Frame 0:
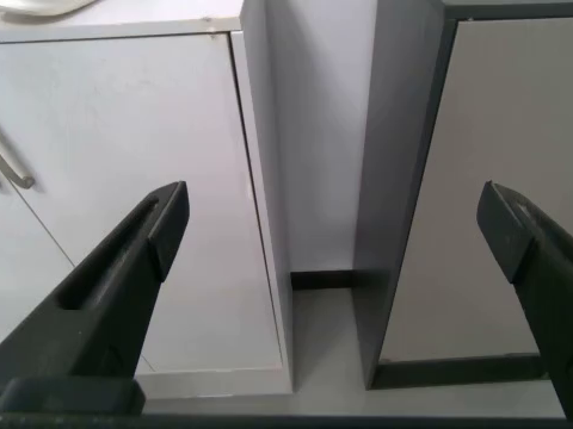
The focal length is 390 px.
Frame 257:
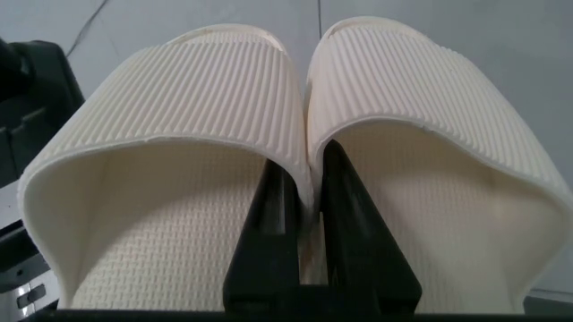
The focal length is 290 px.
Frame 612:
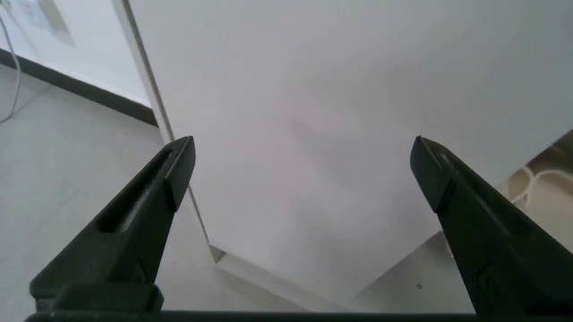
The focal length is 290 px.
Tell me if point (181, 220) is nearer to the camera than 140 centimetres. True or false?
True
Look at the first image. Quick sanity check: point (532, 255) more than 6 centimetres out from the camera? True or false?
True
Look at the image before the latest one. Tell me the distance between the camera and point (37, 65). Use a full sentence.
The distance between the camera and point (37, 65) comes out to 41.7 centimetres.
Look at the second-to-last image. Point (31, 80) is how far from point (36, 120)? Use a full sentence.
distance from point (36, 120) to point (31, 80) is roughly 5.8 centimetres
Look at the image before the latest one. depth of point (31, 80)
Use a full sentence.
In camera coordinates, point (31, 80) has a depth of 40.4 centimetres.
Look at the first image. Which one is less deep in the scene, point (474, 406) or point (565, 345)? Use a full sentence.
Between point (474, 406) and point (565, 345), the one more in the foreground is point (565, 345).
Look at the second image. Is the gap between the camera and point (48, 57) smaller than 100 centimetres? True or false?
True
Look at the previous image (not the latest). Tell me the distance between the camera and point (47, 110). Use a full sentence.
Along the camera's viewing axis, point (47, 110) is 40.5 centimetres out.
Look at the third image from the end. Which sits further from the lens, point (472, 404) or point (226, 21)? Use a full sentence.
Depth comparison of point (226, 21) and point (472, 404): the farther is point (472, 404).
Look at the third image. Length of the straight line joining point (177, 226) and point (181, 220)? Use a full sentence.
Point (181, 220) lies at a distance from point (177, 226) of about 1.4 centimetres.
